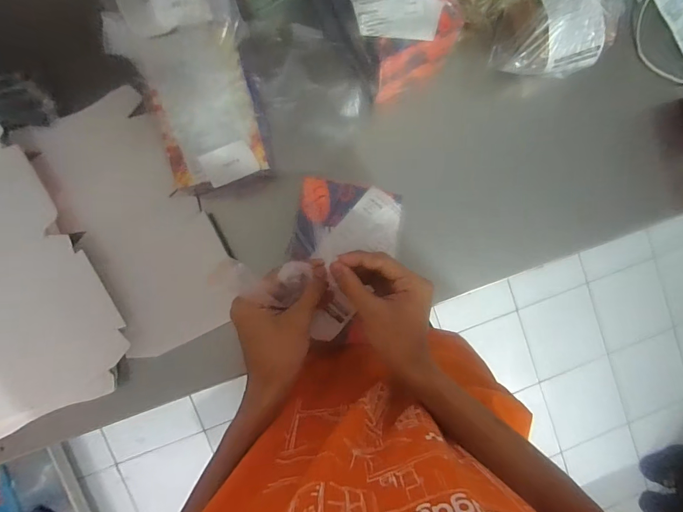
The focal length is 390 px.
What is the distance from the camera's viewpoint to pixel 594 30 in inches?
18.18

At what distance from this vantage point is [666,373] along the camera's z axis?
144.9cm

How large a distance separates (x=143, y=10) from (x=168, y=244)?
27.9 centimetres

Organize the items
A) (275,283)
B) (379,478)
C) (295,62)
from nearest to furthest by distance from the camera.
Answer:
1. (379,478)
2. (275,283)
3. (295,62)

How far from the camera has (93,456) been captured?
1.47 m

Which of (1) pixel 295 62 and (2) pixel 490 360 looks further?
(2) pixel 490 360

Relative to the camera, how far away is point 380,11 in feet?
1.39

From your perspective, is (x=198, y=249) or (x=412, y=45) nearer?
(x=412, y=45)

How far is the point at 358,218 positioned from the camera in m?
0.43

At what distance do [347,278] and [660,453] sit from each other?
1758 mm

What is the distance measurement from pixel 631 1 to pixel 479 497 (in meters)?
0.69

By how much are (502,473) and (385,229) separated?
0.27 metres

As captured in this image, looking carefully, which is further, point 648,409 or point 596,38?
point 648,409

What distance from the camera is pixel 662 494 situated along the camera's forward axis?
1.39 m

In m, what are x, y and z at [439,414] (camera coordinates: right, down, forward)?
(0.098, 0.156, 0.376)

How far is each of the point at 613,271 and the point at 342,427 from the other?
143.3 cm

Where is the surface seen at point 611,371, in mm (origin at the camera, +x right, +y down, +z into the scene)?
(1069, 459, 1433)

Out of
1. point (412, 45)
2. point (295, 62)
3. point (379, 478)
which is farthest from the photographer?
point (295, 62)

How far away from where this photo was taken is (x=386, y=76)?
1.569 feet

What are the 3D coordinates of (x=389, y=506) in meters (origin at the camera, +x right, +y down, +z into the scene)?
(0.034, 0.175, 0.271)

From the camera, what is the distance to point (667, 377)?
4.768 feet

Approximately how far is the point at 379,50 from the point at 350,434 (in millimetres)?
401

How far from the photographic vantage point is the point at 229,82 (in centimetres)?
47.9
